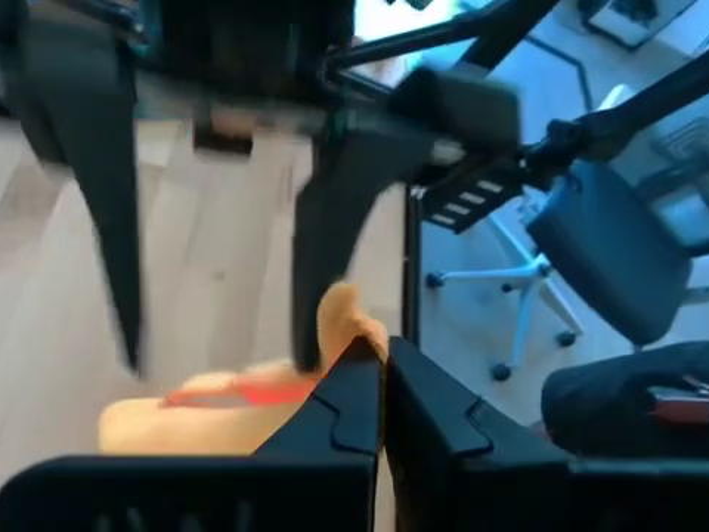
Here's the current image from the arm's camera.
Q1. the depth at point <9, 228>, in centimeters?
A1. It's 46.0 cm away.

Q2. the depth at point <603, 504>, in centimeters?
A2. It's 3.6 cm away.

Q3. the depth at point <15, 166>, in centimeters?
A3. It's 48.4 cm away.

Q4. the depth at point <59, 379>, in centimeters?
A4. It's 43.3 cm away.

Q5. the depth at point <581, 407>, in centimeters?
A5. It's 91.5 cm away.

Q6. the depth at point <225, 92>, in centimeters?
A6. It's 14.5 cm away.

